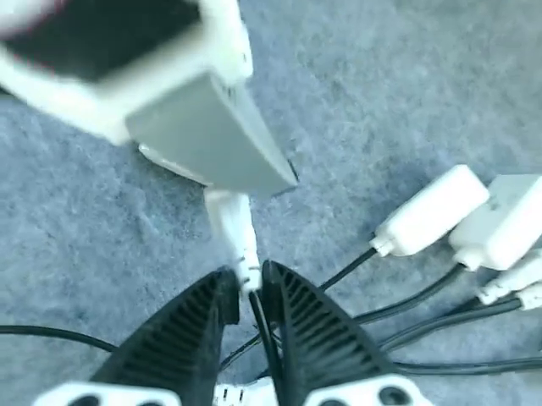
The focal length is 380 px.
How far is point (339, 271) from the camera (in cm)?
19.7
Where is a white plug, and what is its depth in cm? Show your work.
Location: (446, 200)
Endpoints: (379, 254), (476, 178)
Span in the image = sqrt((476 - 379)^2 + (254 - 178)^2) = 123 px
Physical span: about 5.7 cm
Distance = focal length * physical span / span in the image = 380 * 5.7 / 123 = 17.6 cm
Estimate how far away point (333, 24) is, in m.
0.23
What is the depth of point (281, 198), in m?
0.20
